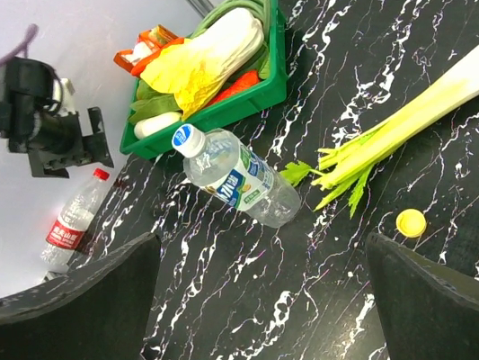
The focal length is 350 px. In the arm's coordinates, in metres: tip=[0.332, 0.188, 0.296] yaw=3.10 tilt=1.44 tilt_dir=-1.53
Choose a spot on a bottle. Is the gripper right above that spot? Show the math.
Bottle: pixel (220, 166)
Going straight down, the gripper lands at: (416, 337)
Gap right in the image ~ -0.129 m
Gap up in the image ~ 0.162 m
Image right, in the arm's axes = (cos(yaw), sin(yaw)) = (cos(3.10), sin(3.10)) = (-0.999, 0.042)
Image up, in the arm's axes = (-sin(yaw), cos(yaw)) = (-0.042, -0.999)
Move = gap right * image right + gap up * image up = -0.129 * (-0.999, 0.042) + 0.162 * (-0.042, -0.999) = (0.122, -0.167) m
Target = tip + move = (0.332, 0.188) + (0.122, -0.167) = (0.454, 0.021) m
Distance to move = sqrt(0.122**2 + (-0.167)**2) = 0.207 m
Lined up (within 0.02 m)? 0.207 >= 0.02, so no
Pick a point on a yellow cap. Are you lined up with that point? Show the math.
Yellow cap: pixel (412, 224)
Going straight down, the gripper lands at: (416, 337)
Gap right in the image ~ 0.023 m
Gap up in the image ~ 0.114 m
Image right, in the arm's axes = (cos(yaw), sin(yaw)) = (cos(3.10), sin(3.10)) = (-0.999, 0.042)
Image up, in the arm's axes = (-sin(yaw), cos(yaw)) = (-0.042, -0.999)
Move = gap right * image right + gap up * image up = 0.023 * (-0.999, 0.042) + 0.114 * (-0.042, -0.999) = (-0.028, -0.113) m
Target = tip + move = (0.332, 0.188) + (-0.028, -0.113) = (0.304, 0.075) m
Distance to move = sqrt((-0.028)**2 + (-0.113)**2) = 0.116 m
Lined up (within 0.02 m)? 0.116 >= 0.02, so no
